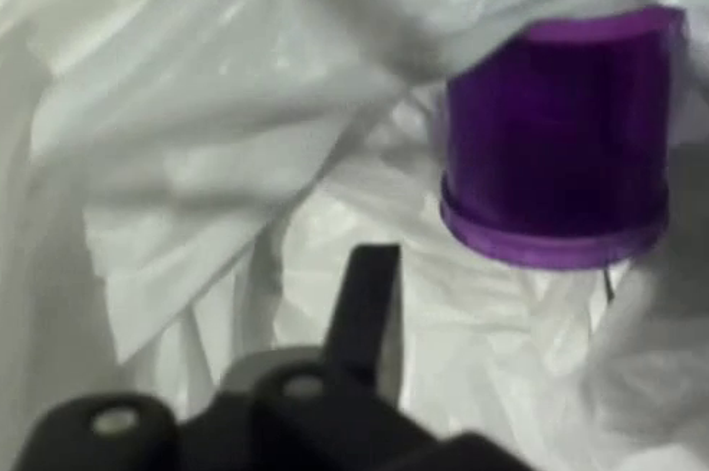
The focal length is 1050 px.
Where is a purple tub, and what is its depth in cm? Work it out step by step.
Pixel: (557, 147)
Endpoints: (446, 131), (667, 140)
Size in the image = sqrt((667 - 446)**2 + (140 - 131)**2) = 221 px
Physical size ~ 4.2 cm
Distance = focal length * physical size / size in the image = 1050 * 4.2 / 221 = 20.0 cm
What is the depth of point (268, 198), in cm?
19.3
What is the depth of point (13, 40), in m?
0.164
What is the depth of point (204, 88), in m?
0.166
